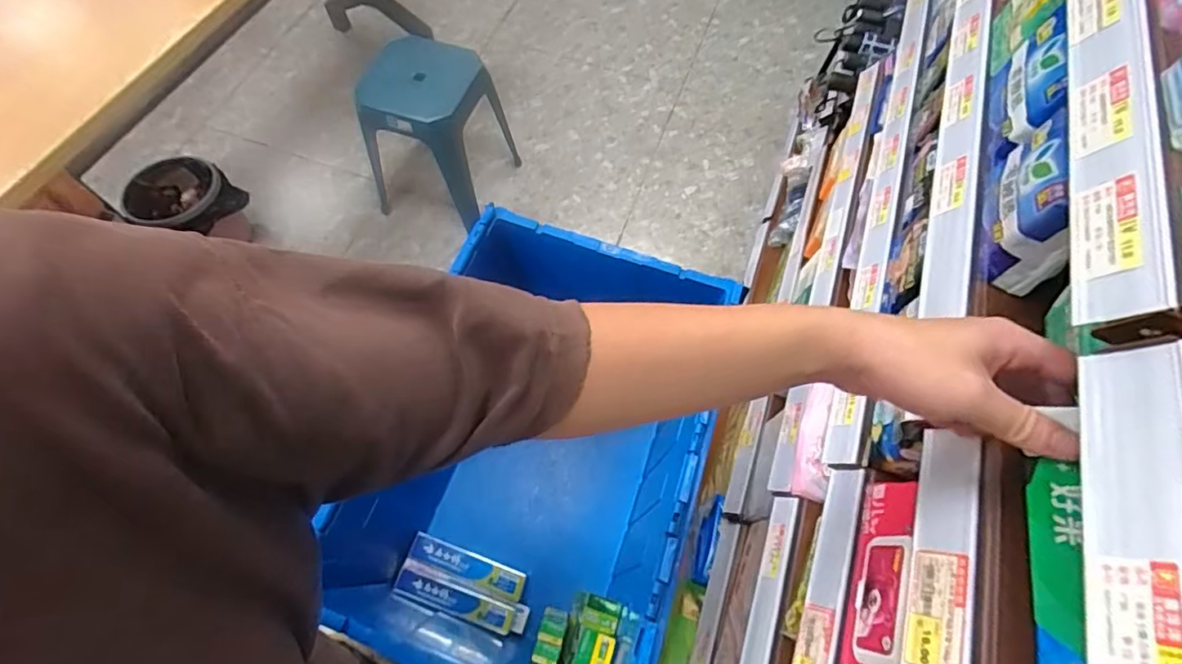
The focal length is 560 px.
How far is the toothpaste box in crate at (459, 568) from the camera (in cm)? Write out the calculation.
Edges: (410, 546), (523, 591)
Real span: about 19.5 cm
Span in pixels = sqrt((523 - 410)^2 + (591 - 546)^2) = 122 px
Depth = focal length * real span / span in pixels = 560 * 19.5 / 122 = 89.5 cm
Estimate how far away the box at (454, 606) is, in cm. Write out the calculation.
Edges: (395, 580), (513, 623)
Real span: about 19.1 cm
Span in pixels = sqrt((513 - 395)^2 + (623 - 580)^2) = 126 px
Depth = focal length * real span / span in pixels = 560 * 19.1 / 126 = 84.9 cm
